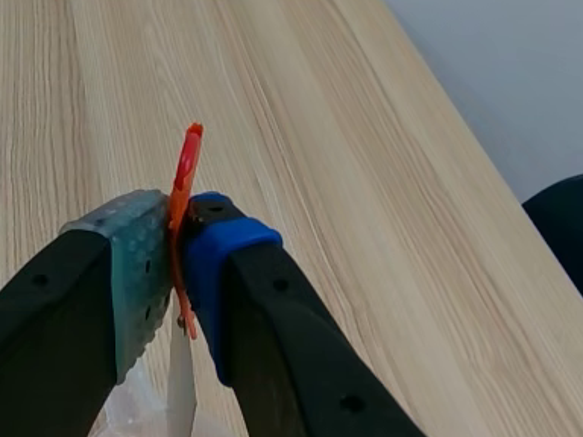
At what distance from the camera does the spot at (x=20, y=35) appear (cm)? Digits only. 58.6
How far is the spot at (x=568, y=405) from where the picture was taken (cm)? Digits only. 48.1
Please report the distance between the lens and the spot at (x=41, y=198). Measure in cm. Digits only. 47.7
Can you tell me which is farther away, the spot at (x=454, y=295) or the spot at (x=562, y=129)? spot at (x=562, y=129)
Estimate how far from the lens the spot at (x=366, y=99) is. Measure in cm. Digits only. 64.9
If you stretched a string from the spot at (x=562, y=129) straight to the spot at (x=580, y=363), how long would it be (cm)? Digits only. 44.0
